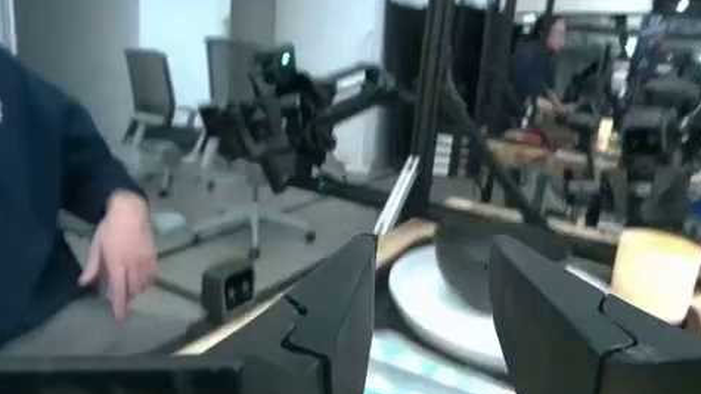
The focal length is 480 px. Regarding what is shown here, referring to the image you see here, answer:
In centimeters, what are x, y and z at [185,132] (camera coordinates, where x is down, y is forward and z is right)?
(-47.3, 357.2, -118.4)

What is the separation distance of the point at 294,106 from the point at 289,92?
29 millimetres

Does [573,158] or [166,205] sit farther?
[166,205]

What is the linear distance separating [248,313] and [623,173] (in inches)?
17.94

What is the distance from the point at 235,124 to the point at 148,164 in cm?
296.4

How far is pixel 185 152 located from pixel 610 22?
11.421 ft

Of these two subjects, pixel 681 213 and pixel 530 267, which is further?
pixel 681 213

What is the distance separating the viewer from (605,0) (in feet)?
12.00

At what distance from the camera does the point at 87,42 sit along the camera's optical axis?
156.04 inches

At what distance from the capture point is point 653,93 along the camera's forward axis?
54.8cm

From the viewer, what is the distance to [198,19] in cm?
390.8

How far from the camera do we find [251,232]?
9.723 feet

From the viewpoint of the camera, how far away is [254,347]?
63 mm

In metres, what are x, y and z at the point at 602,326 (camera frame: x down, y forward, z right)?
(0.017, 0.061, 0.034)

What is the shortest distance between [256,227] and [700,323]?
8.754 feet

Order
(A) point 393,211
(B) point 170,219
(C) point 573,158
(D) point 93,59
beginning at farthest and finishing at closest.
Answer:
(D) point 93,59
(B) point 170,219
(C) point 573,158
(A) point 393,211

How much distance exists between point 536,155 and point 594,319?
165.1 centimetres

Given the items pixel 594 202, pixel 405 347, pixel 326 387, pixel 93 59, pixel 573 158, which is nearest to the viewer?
pixel 326 387

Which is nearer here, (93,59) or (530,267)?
(530,267)

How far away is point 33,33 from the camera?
4146 mm

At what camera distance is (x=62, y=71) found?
4.13m

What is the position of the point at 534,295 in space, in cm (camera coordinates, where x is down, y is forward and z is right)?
(1.6, 7.5, 2.9)

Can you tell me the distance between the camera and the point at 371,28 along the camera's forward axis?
4133mm
